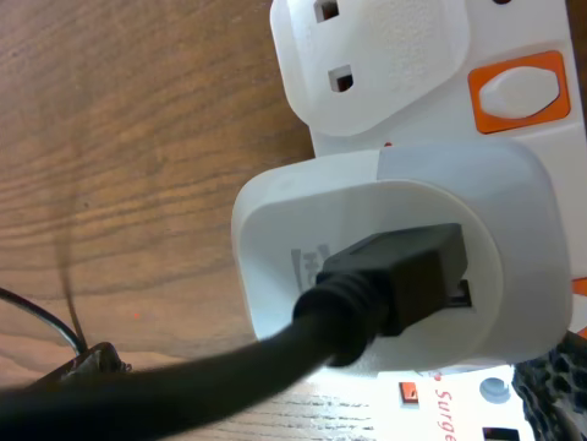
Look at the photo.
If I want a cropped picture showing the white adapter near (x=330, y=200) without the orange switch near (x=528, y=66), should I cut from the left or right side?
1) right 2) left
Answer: 1
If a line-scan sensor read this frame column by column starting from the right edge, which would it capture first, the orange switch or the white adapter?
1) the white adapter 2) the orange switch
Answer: 2
